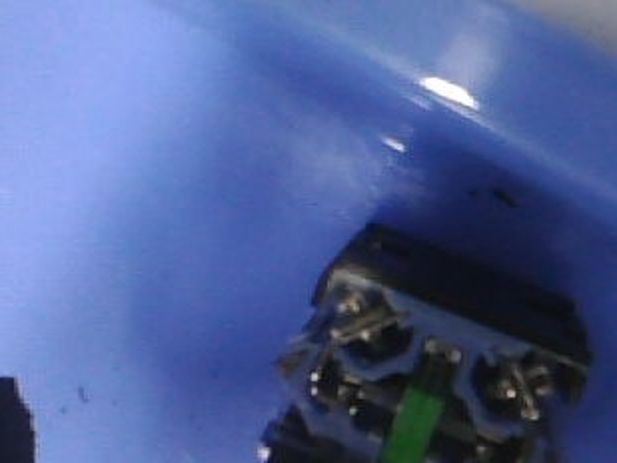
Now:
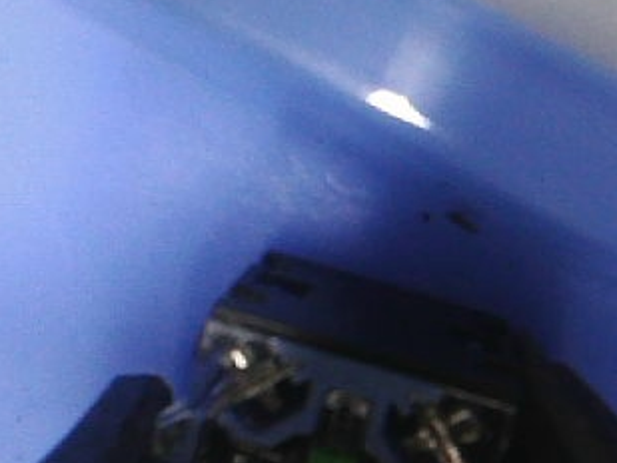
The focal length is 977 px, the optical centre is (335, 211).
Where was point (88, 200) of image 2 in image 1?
[183, 178]
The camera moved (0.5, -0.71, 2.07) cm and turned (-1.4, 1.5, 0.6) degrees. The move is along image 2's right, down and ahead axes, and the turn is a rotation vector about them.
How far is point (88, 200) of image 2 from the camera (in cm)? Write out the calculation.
In image 1: (183, 178)
Lens distortion: small
With the camera's turn undone = (183, 178) rotated by (1.4, -1.5, -0.6) degrees = (156, 156)
Shift in x = 156 - 88 = 68 px
Pixels from centre = 156 - 335 = -179 px
Depth = (focal length * move right - pixels from centre * move ahead) / shift = (977 * 0.5 - (-179) * 2.07) / 68 = (488.5 - (-370.53)) / 68 = 859.03 / 68 = 12.6 cm
